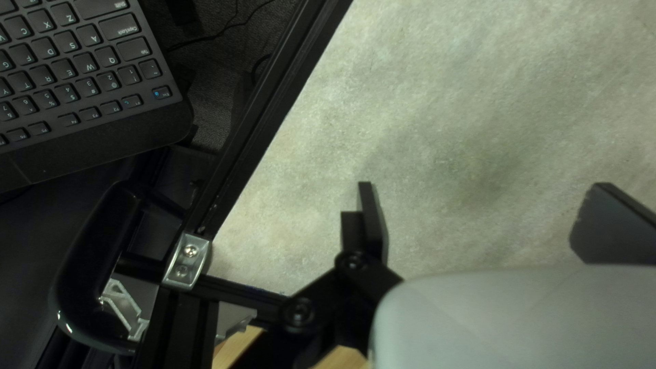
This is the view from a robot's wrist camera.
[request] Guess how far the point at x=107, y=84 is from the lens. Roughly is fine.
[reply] 32 cm.
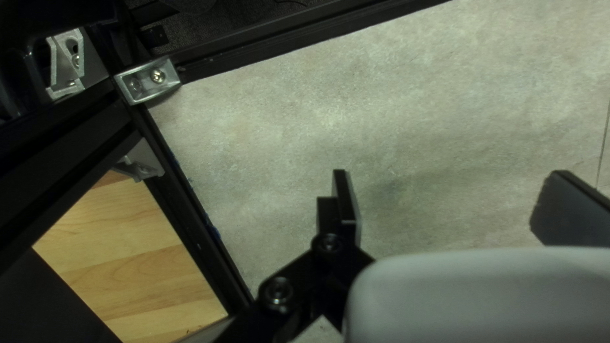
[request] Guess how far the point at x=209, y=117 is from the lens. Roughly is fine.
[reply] 23 cm.
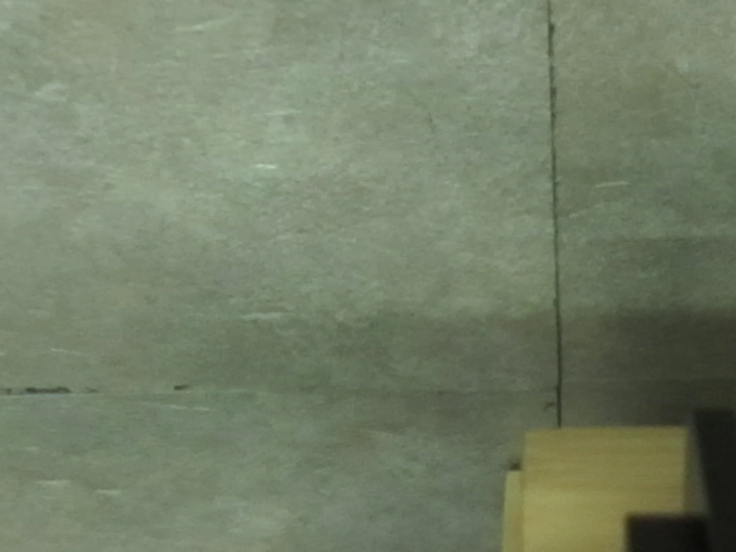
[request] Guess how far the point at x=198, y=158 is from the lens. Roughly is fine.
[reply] 27 cm.
